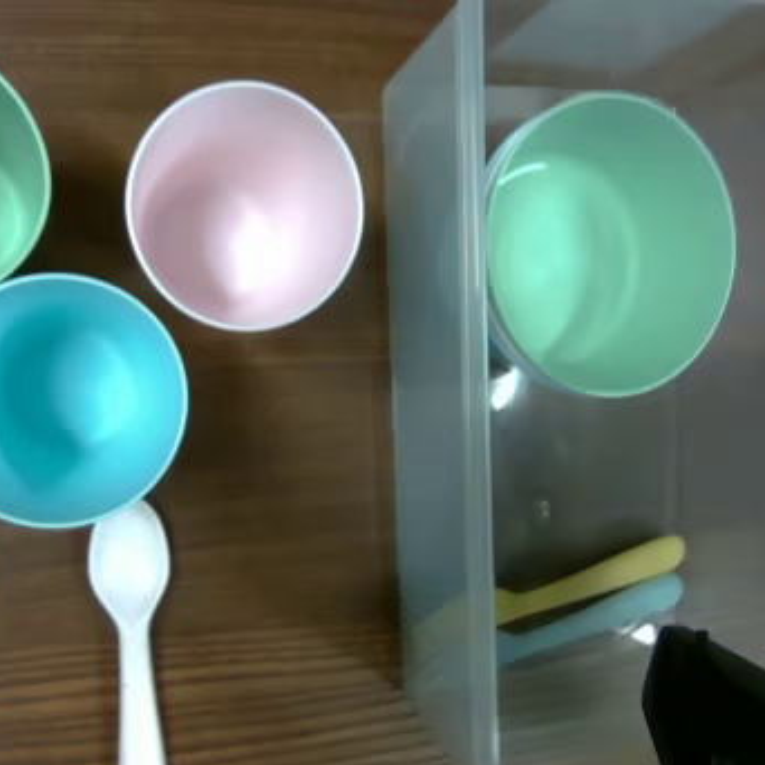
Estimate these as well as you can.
**Question:** If the image were flipped horizontally, which would be further left, the pink cup at (242,182) or the blue cup at (54,379)?
(a) the blue cup
(b) the pink cup
**Answer:** b

**Question:** Moving from the pink cup at (242,182) to the blue cup at (54,379), does the horizontal pixel coordinate increase?
(a) no
(b) yes
**Answer:** a

**Question:** Is the green cup at (609,202) neither left of the centre nor in the exact middle of the photo?
(a) yes
(b) no
**Answer:** a

